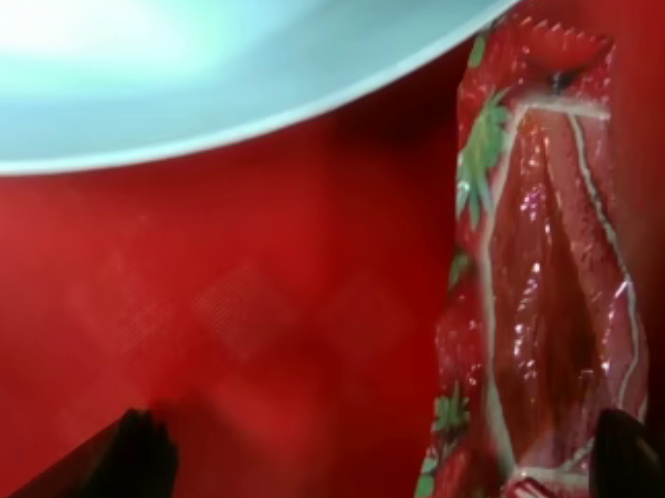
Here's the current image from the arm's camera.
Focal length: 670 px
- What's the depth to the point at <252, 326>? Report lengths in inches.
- about 4.0 in
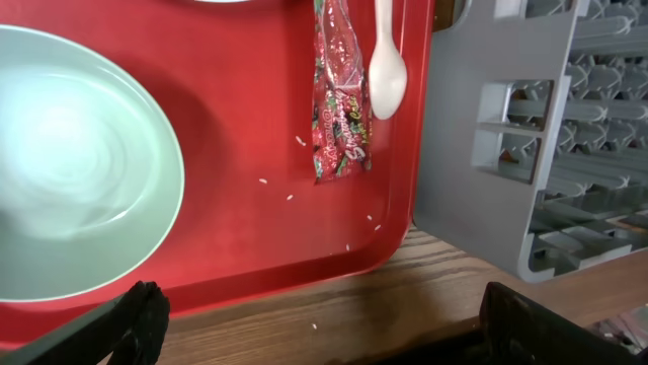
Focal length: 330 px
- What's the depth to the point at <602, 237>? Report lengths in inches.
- about 10.7 in
